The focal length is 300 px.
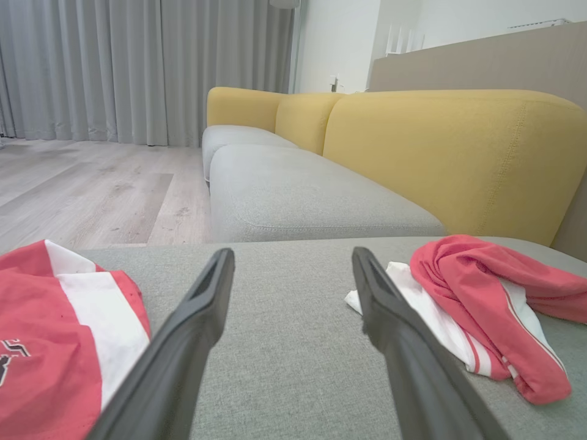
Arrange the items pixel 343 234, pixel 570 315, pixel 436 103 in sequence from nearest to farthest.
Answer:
pixel 570 315 → pixel 343 234 → pixel 436 103

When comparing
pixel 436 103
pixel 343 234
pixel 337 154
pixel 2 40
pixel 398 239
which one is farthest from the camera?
pixel 2 40

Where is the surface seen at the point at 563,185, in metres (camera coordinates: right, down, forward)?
(0.678, -0.087, 0.733)

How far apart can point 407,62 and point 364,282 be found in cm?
172.5

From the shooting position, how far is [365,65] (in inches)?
73.30

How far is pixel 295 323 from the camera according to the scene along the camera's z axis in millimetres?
266

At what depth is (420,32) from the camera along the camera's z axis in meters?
1.77

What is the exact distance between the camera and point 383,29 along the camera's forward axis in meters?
1.75

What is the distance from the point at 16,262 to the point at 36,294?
47 mm

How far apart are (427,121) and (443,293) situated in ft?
2.53

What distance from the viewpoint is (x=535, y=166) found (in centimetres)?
69.1

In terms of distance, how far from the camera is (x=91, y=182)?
6.070 feet

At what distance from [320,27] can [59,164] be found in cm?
235.9

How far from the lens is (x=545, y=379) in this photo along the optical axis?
0.21 meters

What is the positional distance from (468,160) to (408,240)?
398 mm

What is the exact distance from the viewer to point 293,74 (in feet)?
10.92

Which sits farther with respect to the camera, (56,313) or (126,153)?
(126,153)

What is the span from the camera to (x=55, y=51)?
2820mm

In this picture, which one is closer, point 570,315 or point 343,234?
point 570,315

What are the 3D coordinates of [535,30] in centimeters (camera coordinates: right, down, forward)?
(74.3, -58.3, 90.4)

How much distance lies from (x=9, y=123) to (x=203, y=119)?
74.61 inches

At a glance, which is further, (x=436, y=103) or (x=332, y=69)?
(x=332, y=69)

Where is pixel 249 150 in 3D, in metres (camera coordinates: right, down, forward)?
(-0.188, -0.297, 1.296)
